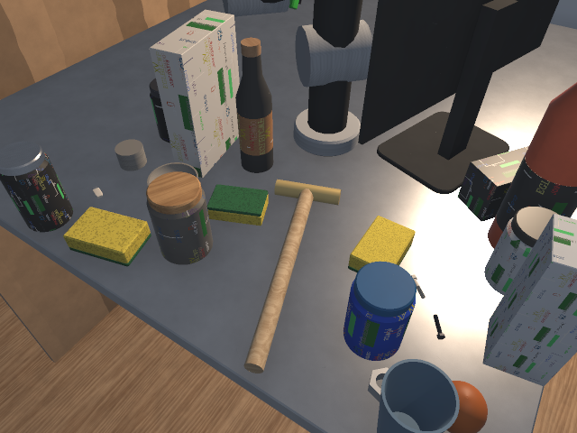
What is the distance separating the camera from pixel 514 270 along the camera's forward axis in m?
0.59

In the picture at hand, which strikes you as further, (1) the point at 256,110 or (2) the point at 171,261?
(1) the point at 256,110

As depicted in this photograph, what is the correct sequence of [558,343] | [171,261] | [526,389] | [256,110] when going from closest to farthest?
[558,343] < [526,389] < [171,261] < [256,110]

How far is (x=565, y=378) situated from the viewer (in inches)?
56.66

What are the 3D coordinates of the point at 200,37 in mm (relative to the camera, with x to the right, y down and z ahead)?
(-134, -272, 681)

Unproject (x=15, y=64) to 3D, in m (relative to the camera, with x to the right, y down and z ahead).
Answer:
(-0.599, -0.334, 0.985)

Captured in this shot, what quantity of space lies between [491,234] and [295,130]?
0.40 meters

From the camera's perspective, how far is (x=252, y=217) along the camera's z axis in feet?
2.34

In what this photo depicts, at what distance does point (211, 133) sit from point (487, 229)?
0.49 m

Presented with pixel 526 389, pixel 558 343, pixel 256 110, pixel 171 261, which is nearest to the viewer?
pixel 558 343

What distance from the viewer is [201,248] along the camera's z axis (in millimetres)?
654

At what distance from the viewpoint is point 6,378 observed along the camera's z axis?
1.43 meters

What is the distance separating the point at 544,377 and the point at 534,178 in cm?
24.7

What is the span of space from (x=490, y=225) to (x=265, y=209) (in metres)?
0.36

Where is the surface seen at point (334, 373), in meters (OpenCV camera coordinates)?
(0.057, 0.194, 0.552)

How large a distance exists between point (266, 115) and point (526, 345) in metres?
0.49

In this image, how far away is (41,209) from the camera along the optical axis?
0.68m

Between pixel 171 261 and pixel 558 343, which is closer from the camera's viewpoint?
pixel 558 343

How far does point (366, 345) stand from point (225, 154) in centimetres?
47.0

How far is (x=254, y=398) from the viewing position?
138.9 cm

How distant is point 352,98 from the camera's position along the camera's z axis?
998 millimetres

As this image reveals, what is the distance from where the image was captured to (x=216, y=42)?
71.8cm
